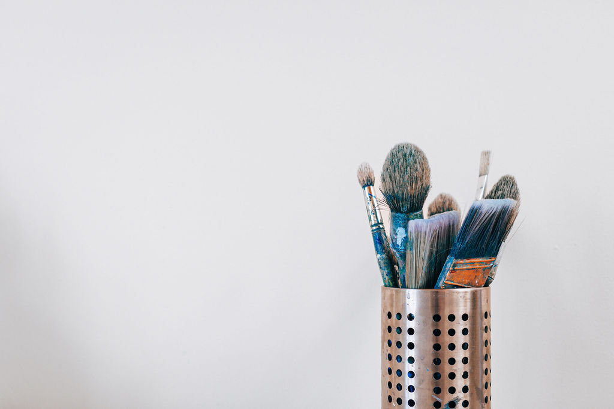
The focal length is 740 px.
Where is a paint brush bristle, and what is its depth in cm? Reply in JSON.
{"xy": [429, 248], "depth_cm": 77.9}
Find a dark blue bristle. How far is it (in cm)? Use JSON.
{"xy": [484, 229], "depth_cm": 76.0}
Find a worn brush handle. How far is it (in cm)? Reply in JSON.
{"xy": [380, 239], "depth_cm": 81.4}
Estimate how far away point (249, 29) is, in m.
0.993
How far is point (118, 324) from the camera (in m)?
0.991
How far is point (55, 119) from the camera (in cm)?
102.4
